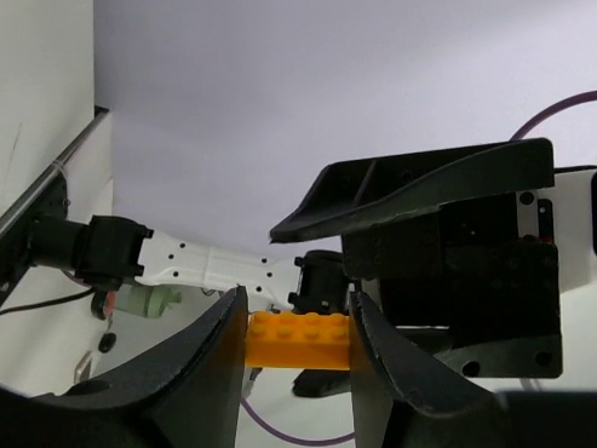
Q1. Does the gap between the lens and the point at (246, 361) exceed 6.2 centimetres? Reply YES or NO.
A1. YES

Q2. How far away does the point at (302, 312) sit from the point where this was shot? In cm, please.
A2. approximately 57.5 centimetres

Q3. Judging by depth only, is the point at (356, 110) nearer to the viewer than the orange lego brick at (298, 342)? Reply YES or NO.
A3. NO

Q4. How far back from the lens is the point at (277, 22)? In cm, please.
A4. approximately 70.8 centimetres

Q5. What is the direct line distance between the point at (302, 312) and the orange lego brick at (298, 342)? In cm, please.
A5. approximately 43.8 centimetres

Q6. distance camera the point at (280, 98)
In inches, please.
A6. approximately 30.6 inches

